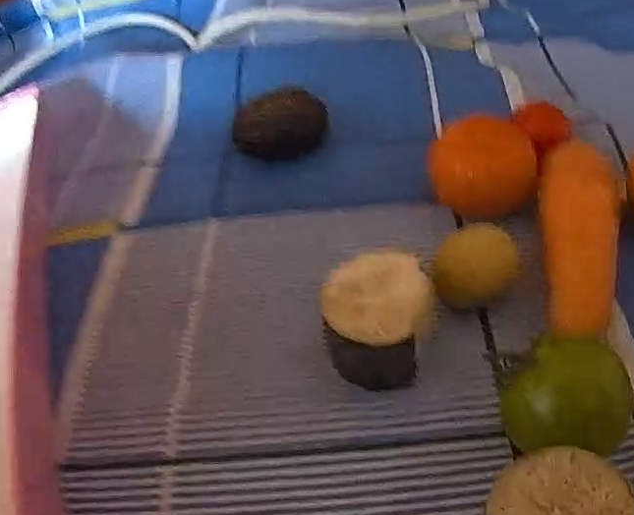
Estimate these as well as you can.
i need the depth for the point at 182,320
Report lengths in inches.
7.8 inches
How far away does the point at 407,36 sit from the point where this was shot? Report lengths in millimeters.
336 millimeters
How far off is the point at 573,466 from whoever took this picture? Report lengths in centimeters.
11.1 centimeters
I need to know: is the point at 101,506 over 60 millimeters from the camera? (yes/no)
Yes
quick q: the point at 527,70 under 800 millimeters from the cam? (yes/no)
Yes
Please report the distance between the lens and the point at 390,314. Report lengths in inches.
6.2 inches
